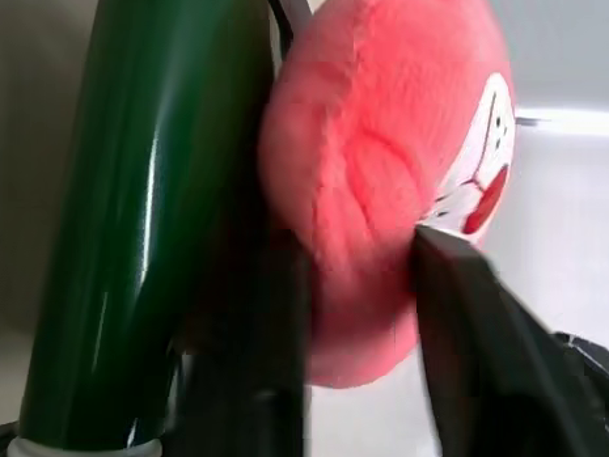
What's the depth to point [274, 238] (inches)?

about 3.4 in

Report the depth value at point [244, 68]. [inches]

about 3.5 in

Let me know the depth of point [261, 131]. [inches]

about 3.6 in

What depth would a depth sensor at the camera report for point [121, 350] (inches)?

about 3.1 in

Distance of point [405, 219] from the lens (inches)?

about 3.5 in

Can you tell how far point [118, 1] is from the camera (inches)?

about 3.4 in

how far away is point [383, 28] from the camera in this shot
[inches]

about 3.4 in

